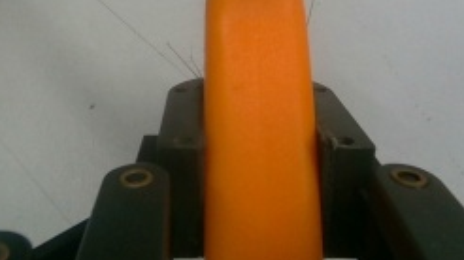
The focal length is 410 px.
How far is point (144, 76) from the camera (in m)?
0.225
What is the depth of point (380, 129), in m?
0.212
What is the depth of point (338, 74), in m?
0.226
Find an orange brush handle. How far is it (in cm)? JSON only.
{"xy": [263, 185], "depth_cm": 7.7}
